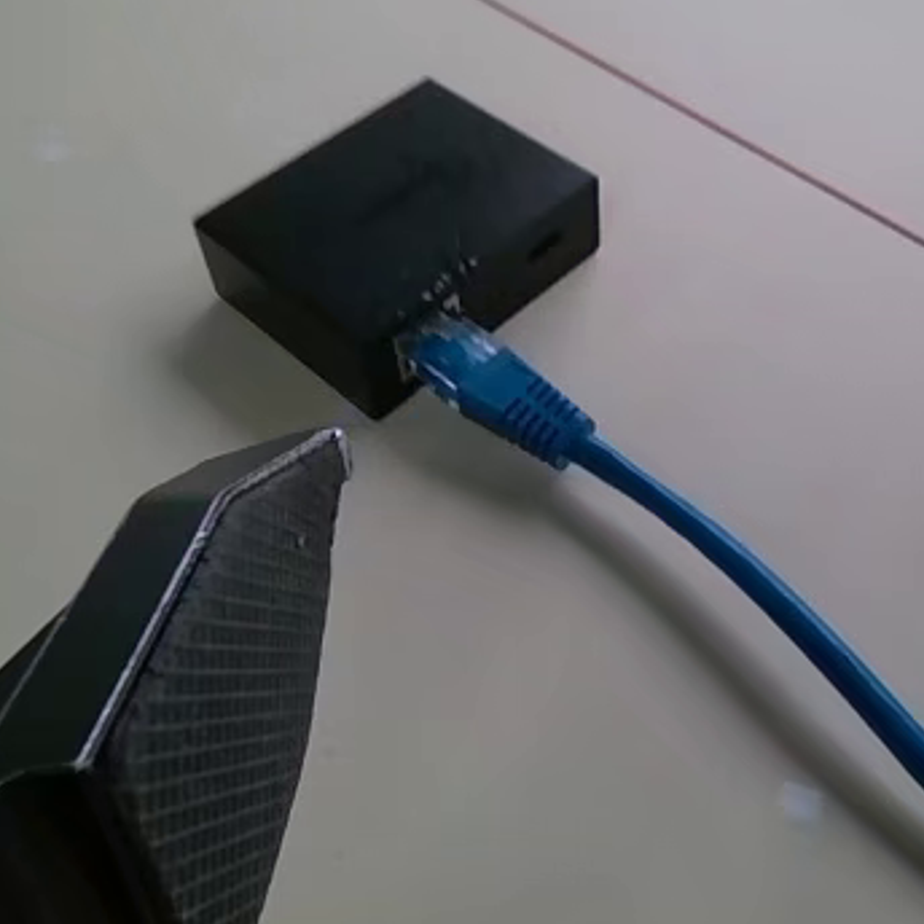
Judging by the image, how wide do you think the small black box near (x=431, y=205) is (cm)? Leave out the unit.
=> 5.7
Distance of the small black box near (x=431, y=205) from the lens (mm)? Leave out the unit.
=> 182
